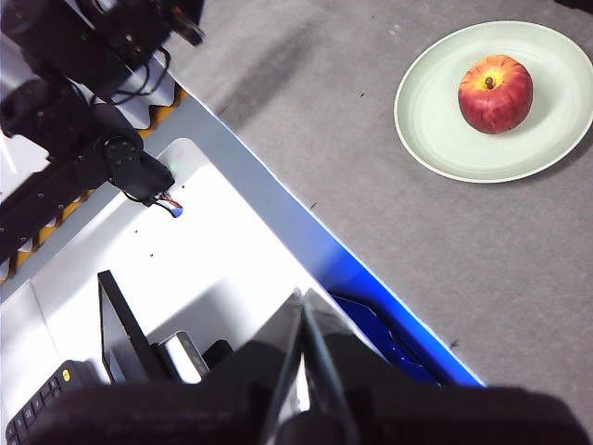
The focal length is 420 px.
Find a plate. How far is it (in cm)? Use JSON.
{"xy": [435, 111], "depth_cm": 49.2}
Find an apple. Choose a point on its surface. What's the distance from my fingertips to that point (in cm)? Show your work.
Where the fingertips would meet: pixel (303, 301), depth ≈ 13.4 cm
Apple: pixel (495, 93), depth ≈ 40.1 cm
Forward = object depth - fingertip depth = 40.1 - 13.4 = 26.7 cm
Right of the fingertips ≈ 18.3 cm
Down from the fingertips ≈ -14.8 cm
Total distance = sqrt(forward^2 + right^2 + down^2) = sqrt(26.7^2 + 18.3^2 + (-14.8)^2) = 35.6 cm
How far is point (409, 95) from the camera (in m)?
0.495
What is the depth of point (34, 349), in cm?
59.1
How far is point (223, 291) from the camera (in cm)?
51.2
